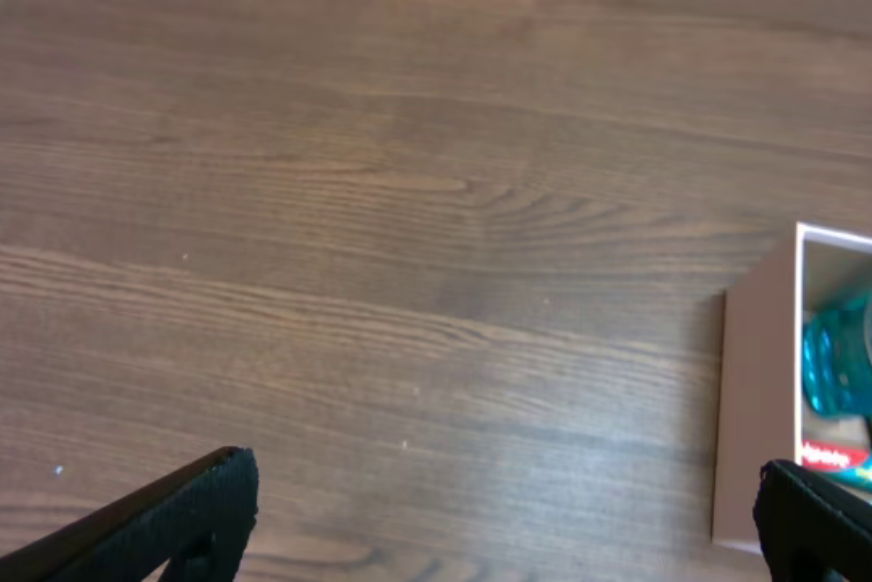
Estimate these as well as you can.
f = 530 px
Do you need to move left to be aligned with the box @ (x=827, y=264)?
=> no
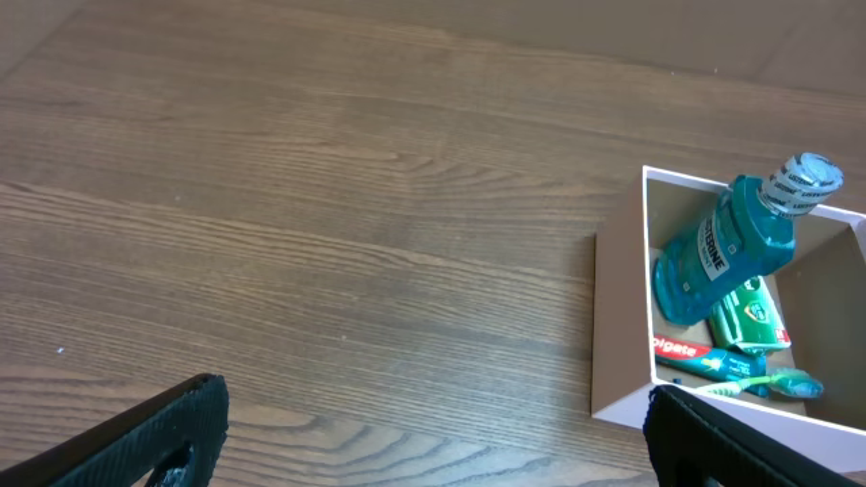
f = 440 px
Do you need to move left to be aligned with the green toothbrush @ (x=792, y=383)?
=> no
